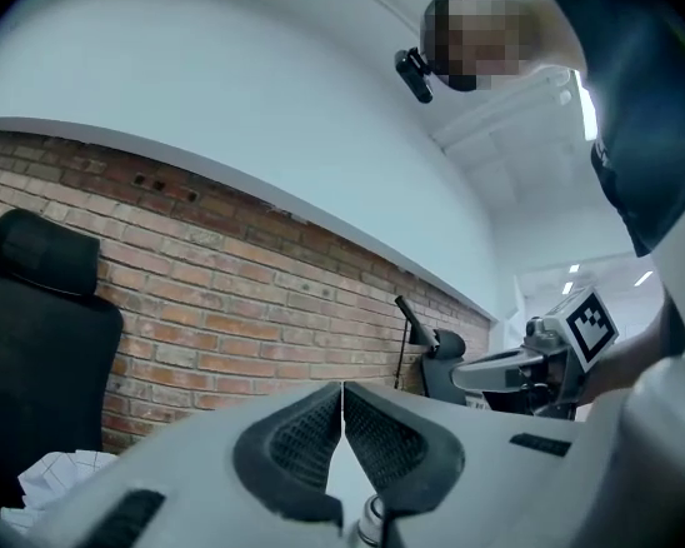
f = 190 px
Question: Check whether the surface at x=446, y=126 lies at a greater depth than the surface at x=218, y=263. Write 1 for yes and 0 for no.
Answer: 1

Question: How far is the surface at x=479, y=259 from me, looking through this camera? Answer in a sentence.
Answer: It's 161.5 cm away.

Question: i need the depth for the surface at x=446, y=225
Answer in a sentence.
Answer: That's 122.2 cm.

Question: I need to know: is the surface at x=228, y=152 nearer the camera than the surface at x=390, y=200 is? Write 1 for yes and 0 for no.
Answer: 1

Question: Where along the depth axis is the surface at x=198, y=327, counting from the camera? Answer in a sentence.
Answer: I'd estimate 44.2 cm.

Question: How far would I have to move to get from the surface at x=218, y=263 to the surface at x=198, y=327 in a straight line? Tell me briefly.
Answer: Looks like 19.7 cm.

